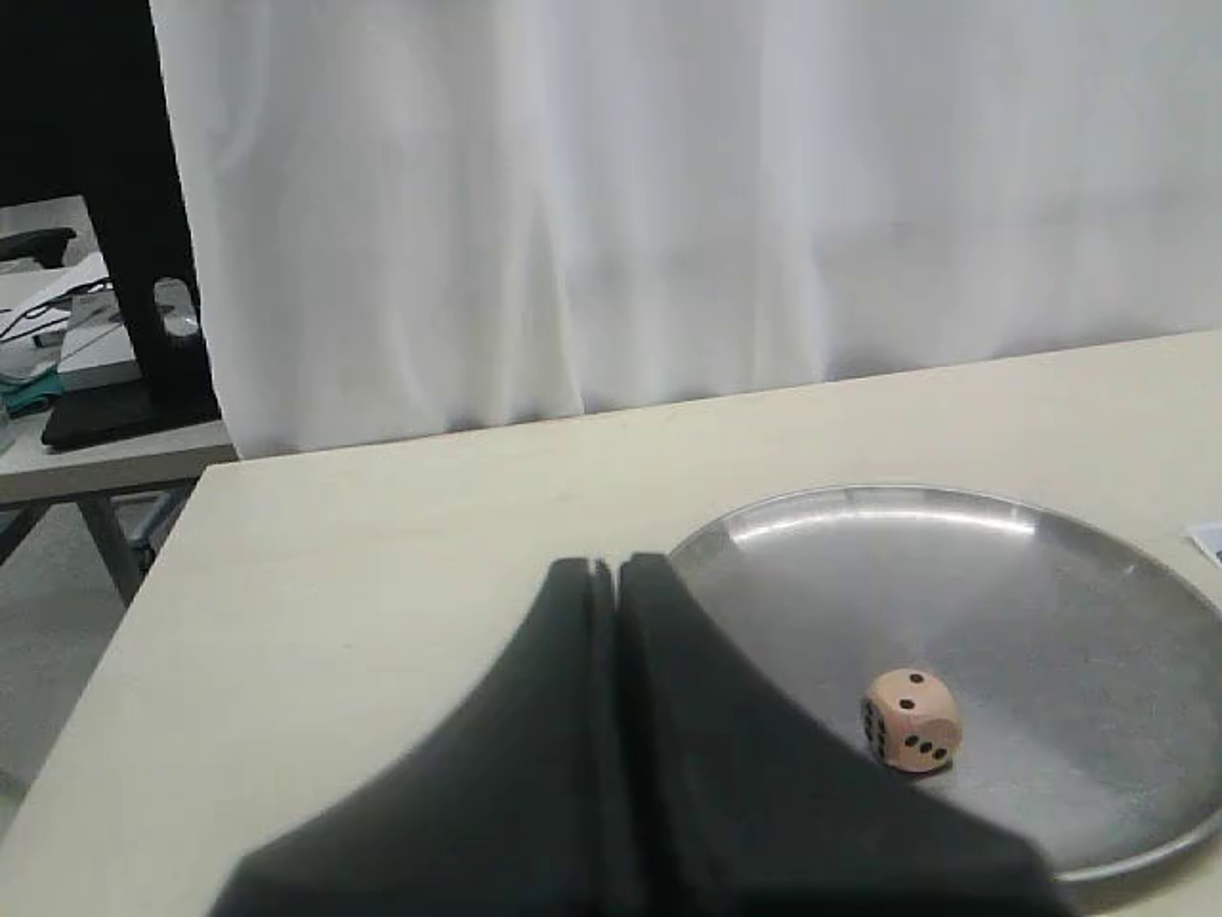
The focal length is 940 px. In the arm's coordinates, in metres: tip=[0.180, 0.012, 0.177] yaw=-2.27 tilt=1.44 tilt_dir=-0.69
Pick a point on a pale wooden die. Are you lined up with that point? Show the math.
Pale wooden die: at (911, 719)
Where the gripper would land, going straight down: below the picture
Gap right in the picture ~ 0.105 m
Gap up in the picture ~ 0.169 m
Picture right, in the arm's axes = (cos(yaw), sin(yaw)) = (cos(-2.27), sin(-2.27)) = (-0.644, -0.765)
Picture up, in the arm's axes = (-sin(yaw), cos(yaw)) = (0.765, -0.644)
Move = gap right * picture right + gap up * picture up = 0.105 * (-0.644, -0.765) + 0.169 * (0.765, -0.644) = (0.062, -0.189) m
Target = tip + move = (0.180, 0.012) + (0.062, -0.189) = (0.242, -0.177) m
Length of the move = sqrt(0.062**2 + (-0.189)**2) = 0.199 m
Lined up (within 0.02 m)? 0.199 >= 0.02, so no
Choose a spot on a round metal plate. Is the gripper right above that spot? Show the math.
Round metal plate: at (1072, 610)
Where the gripper would land, going straight down: below the picture
Gap right in the picture ~ 0.209 m
Gap up in the picture ~ 0.262 m
Picture right, in the arm's axes = (cos(yaw), sin(yaw)) = (cos(-2.27), sin(-2.27)) = (-0.644, -0.765)
Picture up, in the arm's axes = (-sin(yaw), cos(yaw)) = (0.765, -0.644)
Move = gap right * picture right + gap up * picture up = 0.209 * (-0.644, -0.765) + 0.262 * (0.765, -0.644) = (0.066, -0.329) m
Target = tip + move = (0.180, 0.012) + (0.066, -0.329) = (0.246, -0.317) m
Length of the move = sqrt(0.066**2 + (-0.329)**2) = 0.336 m
Lined up (within 0.02 m)? 0.336 >= 0.02, so no
